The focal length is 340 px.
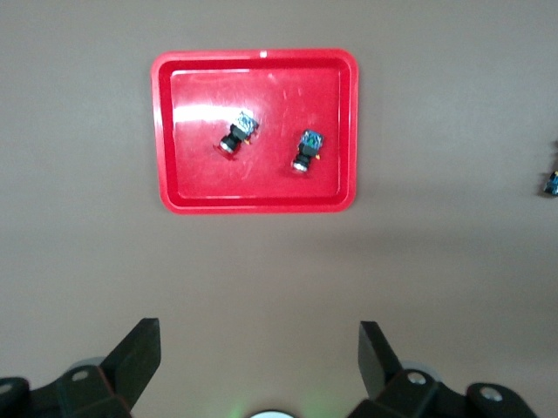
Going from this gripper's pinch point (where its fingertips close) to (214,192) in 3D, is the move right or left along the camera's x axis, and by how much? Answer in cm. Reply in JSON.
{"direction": "left", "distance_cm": 10.9}

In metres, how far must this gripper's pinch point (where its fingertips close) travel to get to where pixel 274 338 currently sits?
0.53

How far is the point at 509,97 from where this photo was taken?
575 mm

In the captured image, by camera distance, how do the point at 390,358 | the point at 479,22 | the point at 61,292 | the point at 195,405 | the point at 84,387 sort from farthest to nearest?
the point at 195,405
the point at 61,292
the point at 479,22
the point at 390,358
the point at 84,387

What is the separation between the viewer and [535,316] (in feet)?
2.15

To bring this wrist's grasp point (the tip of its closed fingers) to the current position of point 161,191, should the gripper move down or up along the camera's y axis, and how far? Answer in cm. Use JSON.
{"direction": "up", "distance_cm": 9.9}

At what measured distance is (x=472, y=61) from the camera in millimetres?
563

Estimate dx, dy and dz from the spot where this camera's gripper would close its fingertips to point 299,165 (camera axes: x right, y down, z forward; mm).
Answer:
(40, -142, 398)

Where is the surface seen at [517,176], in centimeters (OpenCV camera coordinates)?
(42.3, -6.6, 60.2)

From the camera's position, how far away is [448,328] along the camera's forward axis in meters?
0.66

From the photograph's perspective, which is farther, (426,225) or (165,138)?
(426,225)

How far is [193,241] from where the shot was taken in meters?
0.62

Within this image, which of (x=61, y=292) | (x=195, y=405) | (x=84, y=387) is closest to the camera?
(x=84, y=387)

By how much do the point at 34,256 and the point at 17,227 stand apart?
6.0 centimetres

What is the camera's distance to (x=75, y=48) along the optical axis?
55.4 centimetres

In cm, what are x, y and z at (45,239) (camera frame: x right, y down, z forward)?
(-43.6, 5.0, 61.8)

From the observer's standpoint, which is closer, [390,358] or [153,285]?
[390,358]

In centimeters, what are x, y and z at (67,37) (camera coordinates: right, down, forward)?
(-35.2, -28.8, 55.1)

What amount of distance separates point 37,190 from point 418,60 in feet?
2.30

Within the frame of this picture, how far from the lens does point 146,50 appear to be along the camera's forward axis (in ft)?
1.82

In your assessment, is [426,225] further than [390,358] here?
Yes

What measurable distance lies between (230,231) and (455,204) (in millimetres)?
412

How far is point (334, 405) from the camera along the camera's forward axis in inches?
27.25

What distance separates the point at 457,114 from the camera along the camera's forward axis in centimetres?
58.0

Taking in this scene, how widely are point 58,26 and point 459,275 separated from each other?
825 mm

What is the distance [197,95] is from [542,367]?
2.790 ft

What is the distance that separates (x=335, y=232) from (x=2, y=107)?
61.5 centimetres
